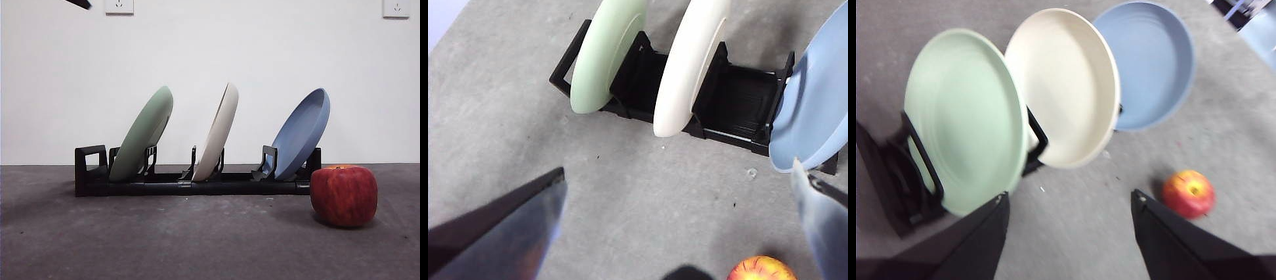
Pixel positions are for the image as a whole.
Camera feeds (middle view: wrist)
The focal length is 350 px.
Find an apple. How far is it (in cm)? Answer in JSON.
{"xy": [761, 277], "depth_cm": 32.6}
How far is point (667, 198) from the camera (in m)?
0.454
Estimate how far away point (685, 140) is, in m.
0.486
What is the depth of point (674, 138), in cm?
49.3
